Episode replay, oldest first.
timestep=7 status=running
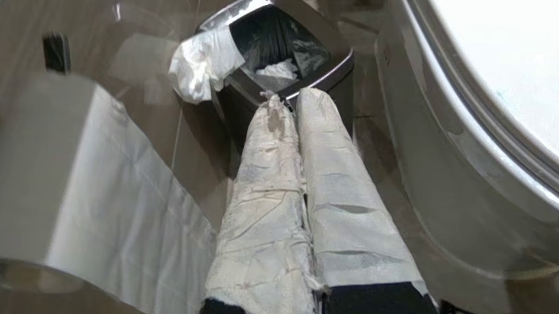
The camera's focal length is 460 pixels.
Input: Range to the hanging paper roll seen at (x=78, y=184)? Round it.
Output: 0.23 m
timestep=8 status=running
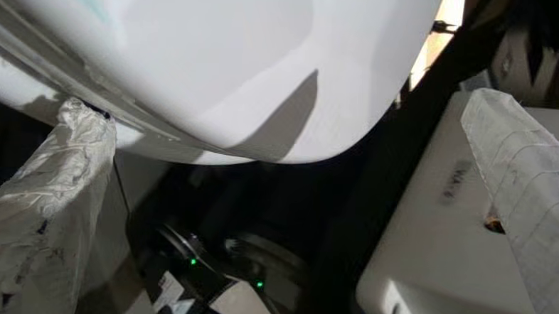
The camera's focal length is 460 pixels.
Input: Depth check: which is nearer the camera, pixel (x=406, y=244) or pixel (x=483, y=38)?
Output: pixel (x=406, y=244)
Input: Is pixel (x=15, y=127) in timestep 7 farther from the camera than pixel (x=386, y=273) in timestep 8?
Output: nope
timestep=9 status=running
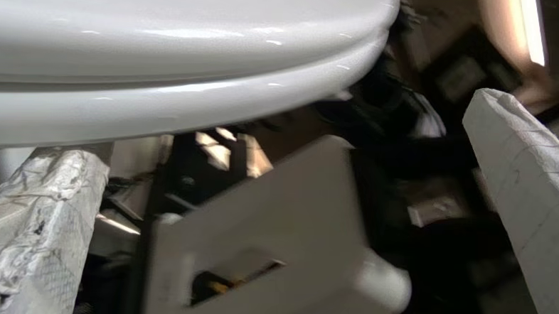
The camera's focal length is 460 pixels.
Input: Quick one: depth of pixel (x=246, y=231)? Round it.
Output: 0.44 m
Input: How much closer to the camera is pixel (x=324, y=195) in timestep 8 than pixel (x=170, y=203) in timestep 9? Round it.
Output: 0.15 m
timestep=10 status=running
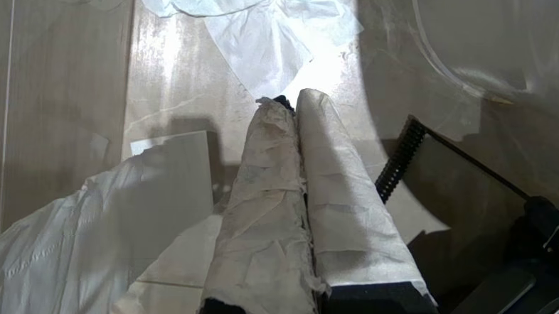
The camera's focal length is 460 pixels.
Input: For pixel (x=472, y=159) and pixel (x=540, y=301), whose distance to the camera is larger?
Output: pixel (x=472, y=159)
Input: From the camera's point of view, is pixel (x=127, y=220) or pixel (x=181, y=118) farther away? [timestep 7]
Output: pixel (x=181, y=118)
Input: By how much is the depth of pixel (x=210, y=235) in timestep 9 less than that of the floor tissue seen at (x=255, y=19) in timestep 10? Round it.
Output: 0.13 m
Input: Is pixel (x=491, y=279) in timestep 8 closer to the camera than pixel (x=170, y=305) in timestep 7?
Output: yep
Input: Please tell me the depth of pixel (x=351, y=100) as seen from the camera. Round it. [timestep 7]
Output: 0.74 m
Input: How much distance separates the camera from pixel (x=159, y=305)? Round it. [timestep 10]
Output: 0.66 m
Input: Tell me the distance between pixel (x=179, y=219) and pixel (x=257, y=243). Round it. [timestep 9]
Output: 0.12 m
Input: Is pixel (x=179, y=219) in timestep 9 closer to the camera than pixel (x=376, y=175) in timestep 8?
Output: nope
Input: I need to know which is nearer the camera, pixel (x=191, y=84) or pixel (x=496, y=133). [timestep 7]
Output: pixel (x=496, y=133)
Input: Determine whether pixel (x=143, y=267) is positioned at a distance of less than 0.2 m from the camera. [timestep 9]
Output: nope
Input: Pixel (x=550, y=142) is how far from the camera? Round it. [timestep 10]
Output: 0.66 m
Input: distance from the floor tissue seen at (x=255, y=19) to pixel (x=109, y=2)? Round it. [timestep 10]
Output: 0.18 m
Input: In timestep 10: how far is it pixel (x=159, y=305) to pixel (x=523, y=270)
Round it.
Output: 0.46 m
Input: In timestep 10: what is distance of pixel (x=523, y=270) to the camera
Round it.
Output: 0.45 m
